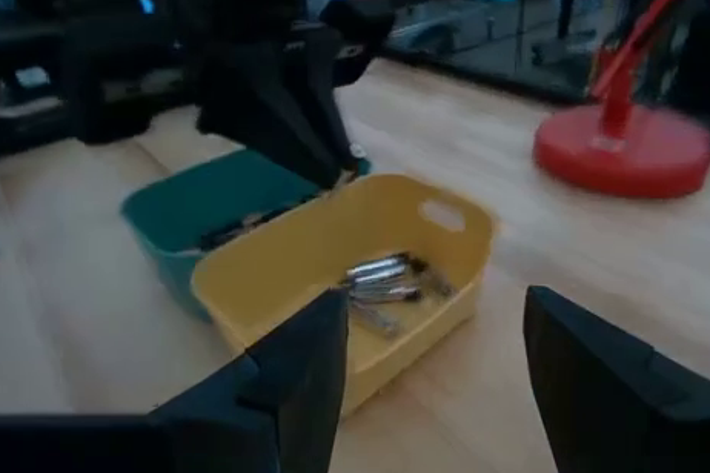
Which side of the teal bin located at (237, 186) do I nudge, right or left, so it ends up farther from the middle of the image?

right

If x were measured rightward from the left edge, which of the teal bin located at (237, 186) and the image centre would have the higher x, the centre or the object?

the centre

